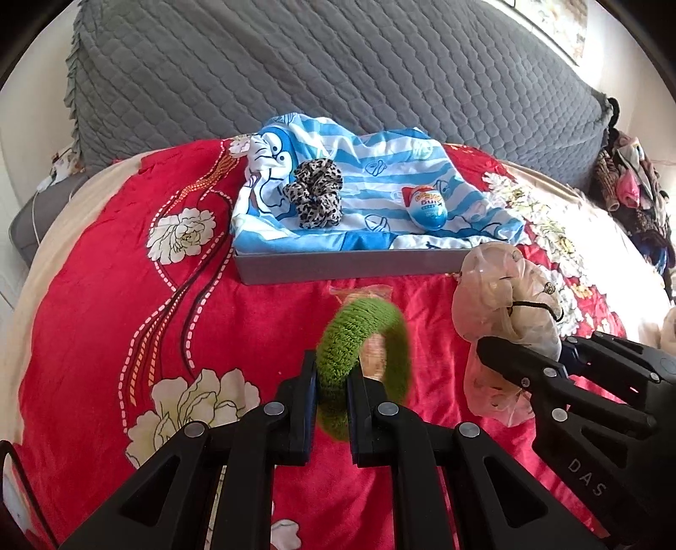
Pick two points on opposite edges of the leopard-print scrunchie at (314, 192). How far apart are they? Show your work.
True size ≈ 6.3 cm
Opposite edges: (285, 196), (340, 191)
Size in pixels = sqrt((340 - 285)^2 + (196 - 191)^2) = 55 px
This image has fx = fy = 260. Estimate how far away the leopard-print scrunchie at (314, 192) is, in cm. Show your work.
Depth = focal length * true size / size in pixels = 260 * 6.3 / 55 = 29.8 cm
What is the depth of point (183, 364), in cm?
18.3
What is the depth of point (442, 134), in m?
0.59
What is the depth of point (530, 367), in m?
0.09
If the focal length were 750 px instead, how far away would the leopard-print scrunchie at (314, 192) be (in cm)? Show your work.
Depth = focal length * true size / size in pixels = 750 * 6.3 / 55 = 85.9 cm
